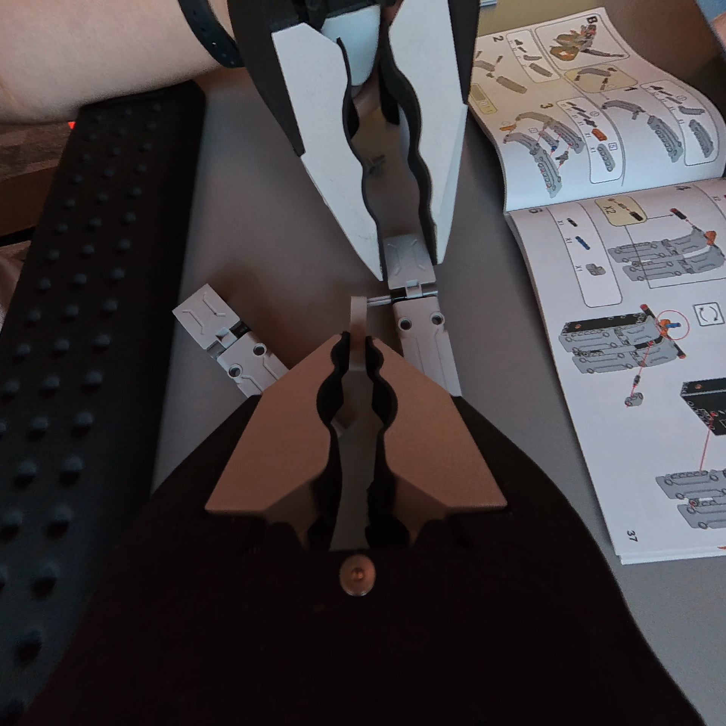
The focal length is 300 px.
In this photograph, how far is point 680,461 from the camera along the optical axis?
5.28 inches

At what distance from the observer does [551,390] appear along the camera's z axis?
152mm

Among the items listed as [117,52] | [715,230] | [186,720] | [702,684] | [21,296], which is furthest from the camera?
[117,52]

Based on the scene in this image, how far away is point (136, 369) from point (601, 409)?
23.6 centimetres

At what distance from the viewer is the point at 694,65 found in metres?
0.210

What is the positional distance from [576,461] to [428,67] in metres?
0.180

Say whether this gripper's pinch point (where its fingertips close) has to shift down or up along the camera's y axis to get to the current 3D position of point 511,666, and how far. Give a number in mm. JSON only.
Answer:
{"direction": "down", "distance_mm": 54}

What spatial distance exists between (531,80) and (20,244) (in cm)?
56.6

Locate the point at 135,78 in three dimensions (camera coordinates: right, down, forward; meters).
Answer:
(-0.168, -0.210, 0.225)

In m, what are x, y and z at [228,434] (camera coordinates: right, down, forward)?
(-0.036, 0.019, 0.082)

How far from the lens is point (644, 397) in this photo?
5.66 inches

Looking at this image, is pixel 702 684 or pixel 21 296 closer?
pixel 702 684

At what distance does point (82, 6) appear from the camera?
0.648 ft

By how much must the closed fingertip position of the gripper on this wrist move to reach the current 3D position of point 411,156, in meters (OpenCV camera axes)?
(0.023, -0.081, -0.015)

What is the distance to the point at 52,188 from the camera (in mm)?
213

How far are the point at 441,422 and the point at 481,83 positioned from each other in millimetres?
269

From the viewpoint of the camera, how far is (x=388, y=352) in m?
0.117

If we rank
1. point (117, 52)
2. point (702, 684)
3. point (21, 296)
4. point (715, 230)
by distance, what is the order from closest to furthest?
point (702, 684)
point (715, 230)
point (21, 296)
point (117, 52)

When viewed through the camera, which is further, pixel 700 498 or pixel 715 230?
pixel 715 230

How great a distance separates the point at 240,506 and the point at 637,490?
163 mm

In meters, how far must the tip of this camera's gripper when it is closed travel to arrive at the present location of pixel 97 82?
0.285

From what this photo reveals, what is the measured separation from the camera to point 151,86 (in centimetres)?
23.3

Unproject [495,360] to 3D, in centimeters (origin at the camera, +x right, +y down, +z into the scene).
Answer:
(6.9, -0.1, 16.0)

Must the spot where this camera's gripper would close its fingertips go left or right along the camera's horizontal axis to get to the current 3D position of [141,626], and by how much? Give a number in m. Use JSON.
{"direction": "left", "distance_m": 0.031}

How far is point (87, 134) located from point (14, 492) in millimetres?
251

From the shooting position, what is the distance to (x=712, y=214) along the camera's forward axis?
6.40 inches
